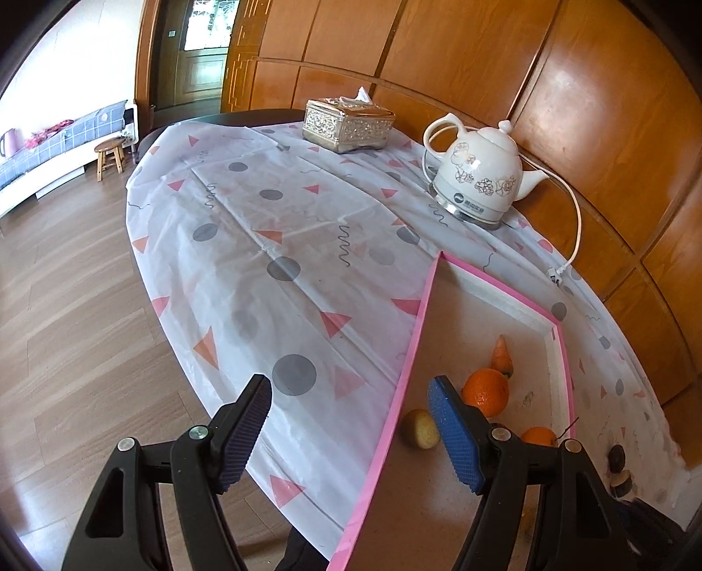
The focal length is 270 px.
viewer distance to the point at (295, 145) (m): 0.45
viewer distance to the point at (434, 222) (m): 0.37
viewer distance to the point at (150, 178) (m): 0.29
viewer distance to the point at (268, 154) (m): 0.40
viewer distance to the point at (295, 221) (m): 0.29
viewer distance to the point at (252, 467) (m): 0.15
